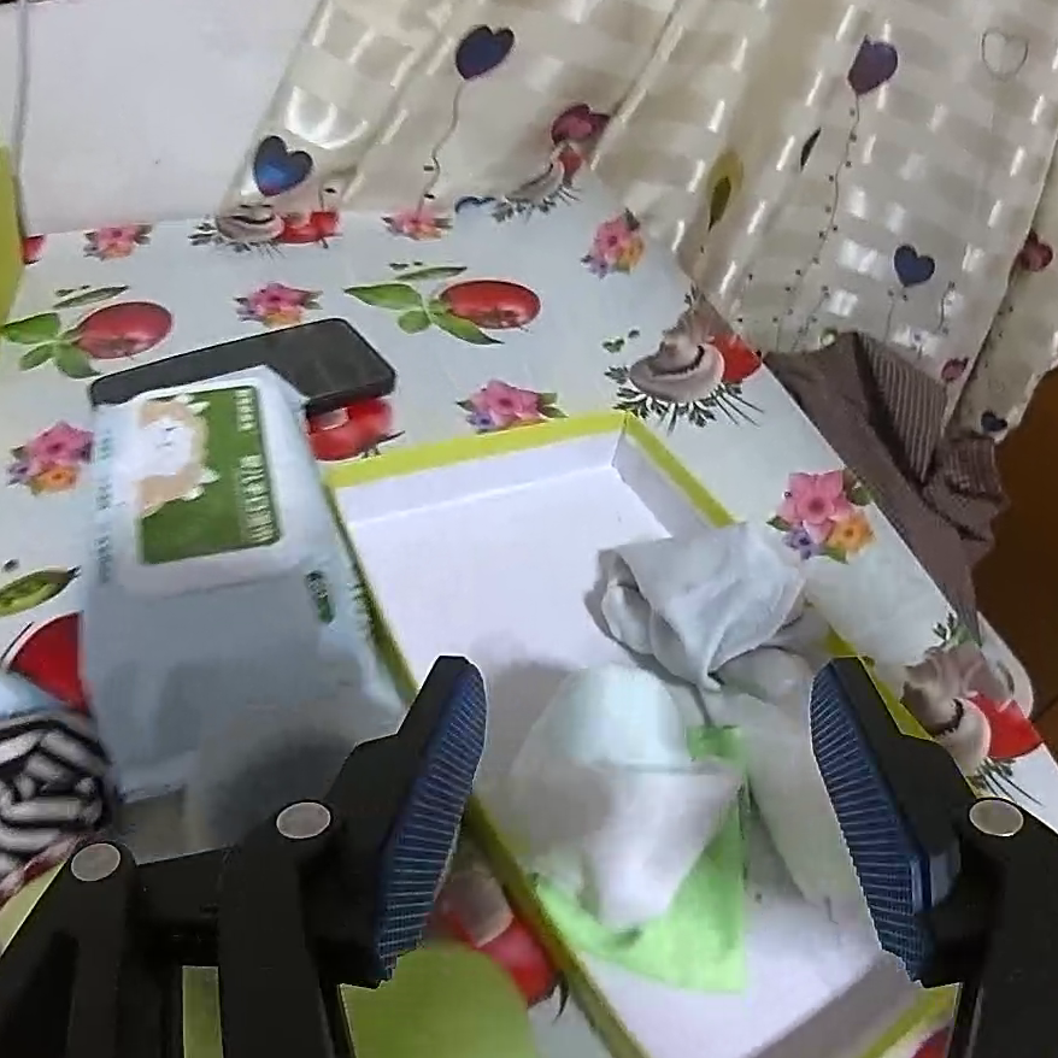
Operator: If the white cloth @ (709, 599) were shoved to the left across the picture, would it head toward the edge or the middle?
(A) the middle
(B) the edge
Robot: (A) the middle
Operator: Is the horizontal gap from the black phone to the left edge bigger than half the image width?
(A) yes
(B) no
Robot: (B) no
